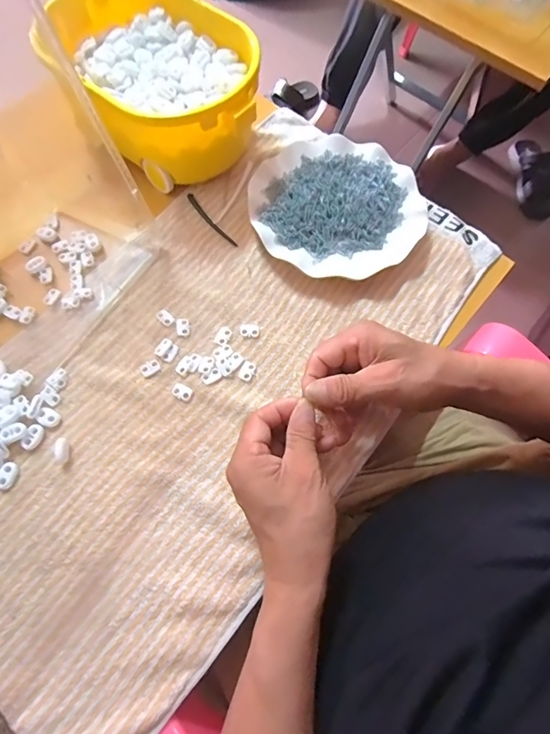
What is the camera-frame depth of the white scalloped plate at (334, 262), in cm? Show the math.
Opposite edges: (248, 208), (427, 208)
Real size parallel to the image plane ≈ 19.6 cm
Size in the image = 427 − 248 = 179 px
Focal length ≈ 420 px
Distance = focal length × real size ÷ size in the image = 420 × 19.6 ÷ 179 = 46.0 cm
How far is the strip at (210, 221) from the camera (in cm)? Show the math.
Opposite edges: (187, 193), (235, 247)
Real size parallel to the image plane ≈ 7.9 cm
Size in the image = √((235 − 187)² + (247 − 193)²) = 72 px
Distance = focal length × real size ÷ size in the image = 420 × 7.9 ÷ 72 = 46.1 cm
